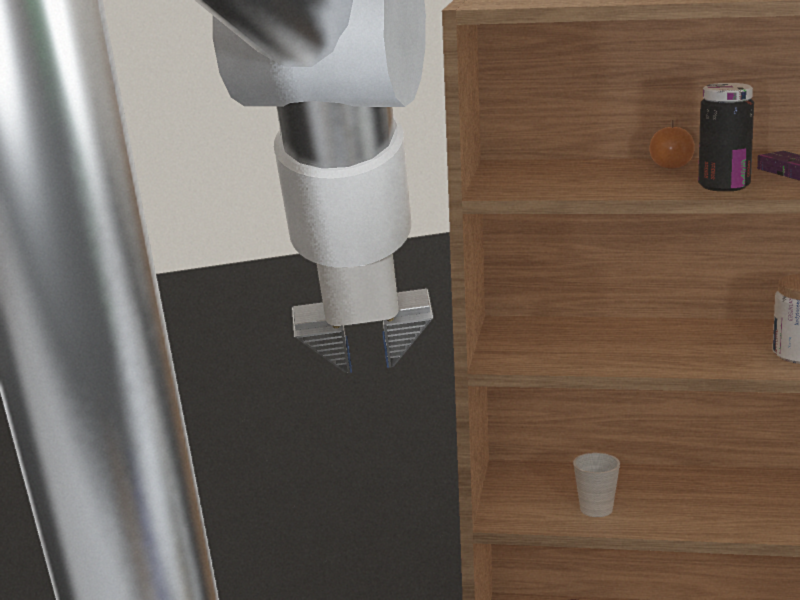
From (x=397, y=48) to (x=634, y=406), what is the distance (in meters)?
1.422

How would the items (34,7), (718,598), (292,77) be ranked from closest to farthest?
(34,7) < (292,77) < (718,598)

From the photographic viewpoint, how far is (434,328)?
4.122m

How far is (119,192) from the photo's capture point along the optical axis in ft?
1.457

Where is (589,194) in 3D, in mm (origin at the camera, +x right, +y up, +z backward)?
(250, 139, -1690)

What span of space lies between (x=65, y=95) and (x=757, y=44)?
5.023 feet

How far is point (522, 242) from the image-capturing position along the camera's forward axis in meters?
1.941

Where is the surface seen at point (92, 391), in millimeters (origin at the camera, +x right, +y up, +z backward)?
(-110, -33, -460)

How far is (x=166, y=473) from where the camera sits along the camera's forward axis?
1.612ft

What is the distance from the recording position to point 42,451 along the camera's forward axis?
18.63 inches

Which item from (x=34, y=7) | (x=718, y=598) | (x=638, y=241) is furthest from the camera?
(x=718, y=598)

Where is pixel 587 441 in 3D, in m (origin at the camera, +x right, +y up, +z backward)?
(0.297, -0.224, -2.032)

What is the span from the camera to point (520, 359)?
1812 millimetres

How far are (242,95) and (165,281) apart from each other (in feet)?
13.522

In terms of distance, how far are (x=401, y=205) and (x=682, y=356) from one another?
3.708ft

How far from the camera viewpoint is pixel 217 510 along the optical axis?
9.930 feet

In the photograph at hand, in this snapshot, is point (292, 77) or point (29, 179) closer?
point (29, 179)

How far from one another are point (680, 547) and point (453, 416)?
168.5cm

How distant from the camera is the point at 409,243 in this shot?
5041mm

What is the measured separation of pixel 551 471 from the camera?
2.019 metres

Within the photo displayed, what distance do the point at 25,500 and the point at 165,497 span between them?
2.783 m

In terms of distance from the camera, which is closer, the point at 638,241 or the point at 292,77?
the point at 292,77

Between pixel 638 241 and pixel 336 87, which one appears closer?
pixel 336 87
